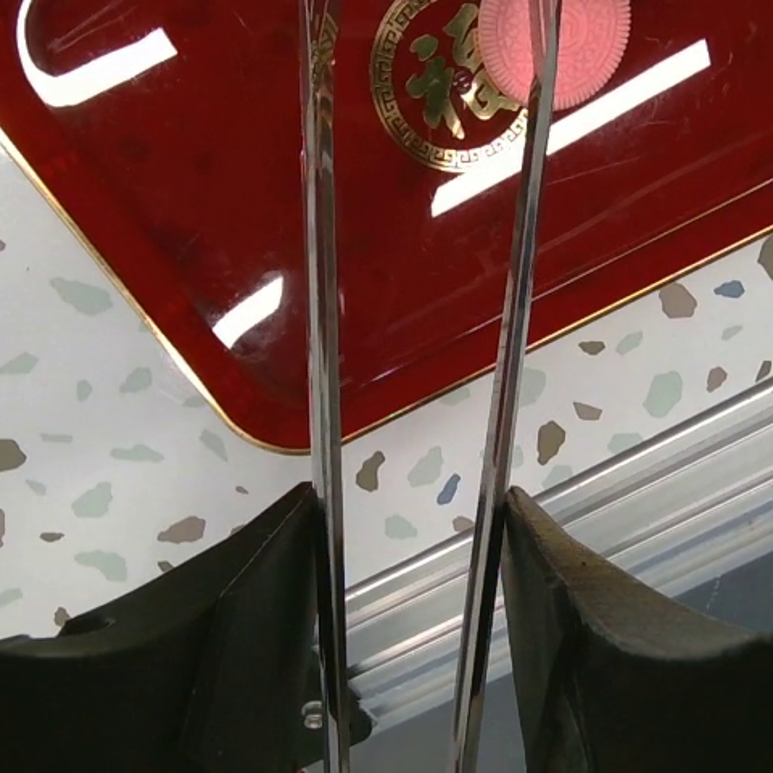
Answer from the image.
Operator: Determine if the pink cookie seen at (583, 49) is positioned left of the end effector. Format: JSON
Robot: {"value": false}
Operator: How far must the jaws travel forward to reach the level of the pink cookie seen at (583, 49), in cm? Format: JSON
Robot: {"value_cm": 11.4}
